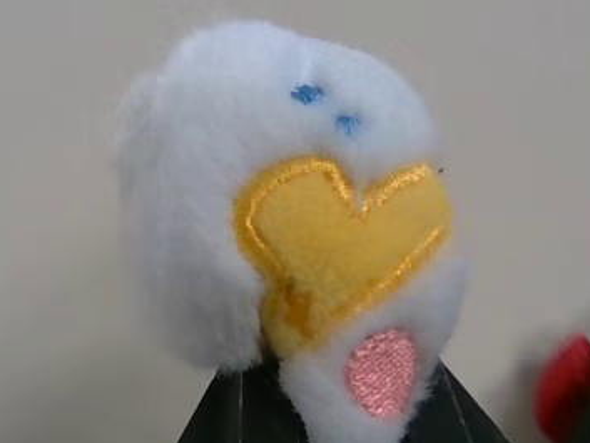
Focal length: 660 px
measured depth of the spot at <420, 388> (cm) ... 7
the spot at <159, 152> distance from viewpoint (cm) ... 8
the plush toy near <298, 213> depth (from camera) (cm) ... 7
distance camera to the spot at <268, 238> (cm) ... 7
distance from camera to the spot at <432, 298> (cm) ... 7
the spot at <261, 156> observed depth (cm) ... 7
